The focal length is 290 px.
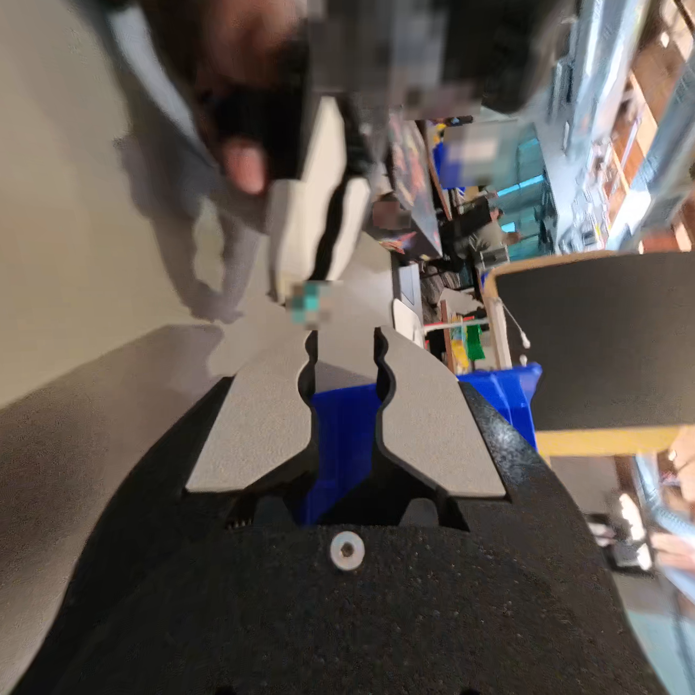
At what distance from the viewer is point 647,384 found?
46.1 cm

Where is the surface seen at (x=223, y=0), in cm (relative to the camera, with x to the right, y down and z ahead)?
(-5.5, -15.4, 12.9)

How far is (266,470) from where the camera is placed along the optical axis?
2.60 inches

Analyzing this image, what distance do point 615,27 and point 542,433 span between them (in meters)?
6.16

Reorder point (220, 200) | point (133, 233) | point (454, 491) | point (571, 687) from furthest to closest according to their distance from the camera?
point (220, 200)
point (133, 233)
point (454, 491)
point (571, 687)

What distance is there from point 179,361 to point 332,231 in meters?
0.12

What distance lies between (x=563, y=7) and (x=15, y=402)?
0.847 ft

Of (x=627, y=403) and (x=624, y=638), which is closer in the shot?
(x=624, y=638)

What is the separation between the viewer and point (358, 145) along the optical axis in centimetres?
16.5

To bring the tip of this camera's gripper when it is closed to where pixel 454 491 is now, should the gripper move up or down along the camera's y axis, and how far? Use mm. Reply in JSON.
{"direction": "down", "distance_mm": 40}

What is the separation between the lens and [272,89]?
0.13 metres

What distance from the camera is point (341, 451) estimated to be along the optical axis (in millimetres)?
205

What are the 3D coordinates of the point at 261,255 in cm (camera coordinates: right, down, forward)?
(-7.3, -7.7, 24.5)

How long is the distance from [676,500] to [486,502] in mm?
7315

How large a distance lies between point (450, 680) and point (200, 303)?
0.20 m

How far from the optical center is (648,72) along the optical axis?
12.546 ft

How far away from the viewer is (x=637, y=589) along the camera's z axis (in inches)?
192.87

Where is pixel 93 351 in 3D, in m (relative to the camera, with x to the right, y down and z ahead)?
(-0.118, 0.002, 0.135)

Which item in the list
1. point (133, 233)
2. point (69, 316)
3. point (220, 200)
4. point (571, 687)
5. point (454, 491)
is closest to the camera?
point (571, 687)

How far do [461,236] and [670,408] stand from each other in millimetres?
3462

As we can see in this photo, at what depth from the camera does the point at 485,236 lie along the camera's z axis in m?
3.68

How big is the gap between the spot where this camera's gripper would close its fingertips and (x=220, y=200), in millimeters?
156

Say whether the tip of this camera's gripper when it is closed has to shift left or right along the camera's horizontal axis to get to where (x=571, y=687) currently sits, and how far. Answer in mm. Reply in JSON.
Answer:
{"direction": "right", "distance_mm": 29}

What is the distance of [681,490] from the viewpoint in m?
4.57

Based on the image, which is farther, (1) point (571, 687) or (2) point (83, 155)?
(2) point (83, 155)

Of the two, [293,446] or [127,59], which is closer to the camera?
[293,446]

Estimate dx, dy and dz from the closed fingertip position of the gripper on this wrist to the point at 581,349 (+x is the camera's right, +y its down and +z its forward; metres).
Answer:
(0.394, 0.011, 0.345)
